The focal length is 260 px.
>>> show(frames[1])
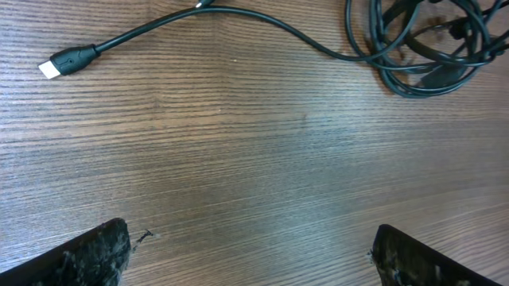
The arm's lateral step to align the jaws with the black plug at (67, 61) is 8.9 centimetres left.
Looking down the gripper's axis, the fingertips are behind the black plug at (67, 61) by 5.6 centimetres.
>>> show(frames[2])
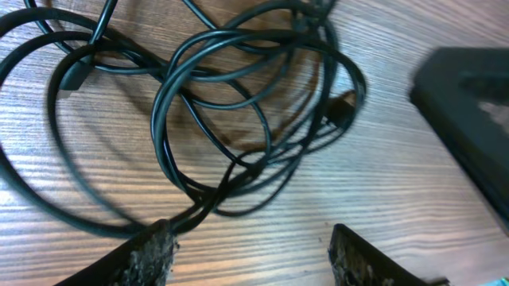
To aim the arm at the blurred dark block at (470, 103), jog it 7.1 centimetres right and 4.7 centimetres up.
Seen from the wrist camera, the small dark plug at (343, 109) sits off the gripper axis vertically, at 1.5 centimetres up.
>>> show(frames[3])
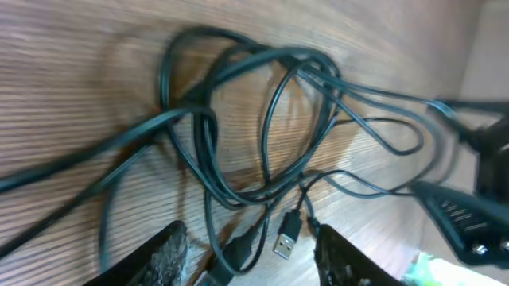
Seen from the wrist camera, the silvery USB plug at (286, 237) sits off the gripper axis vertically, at 7.0 centimetres down.
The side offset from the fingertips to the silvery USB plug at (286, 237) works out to 2.4 centimetres right.
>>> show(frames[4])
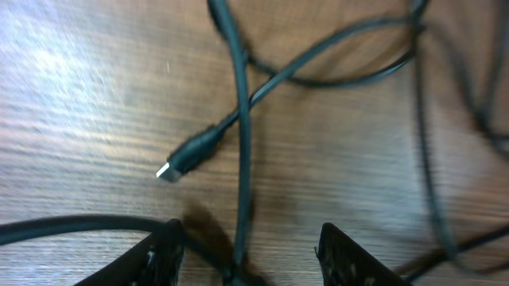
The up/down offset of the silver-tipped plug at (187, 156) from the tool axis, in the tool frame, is 2.4 centimetres up.
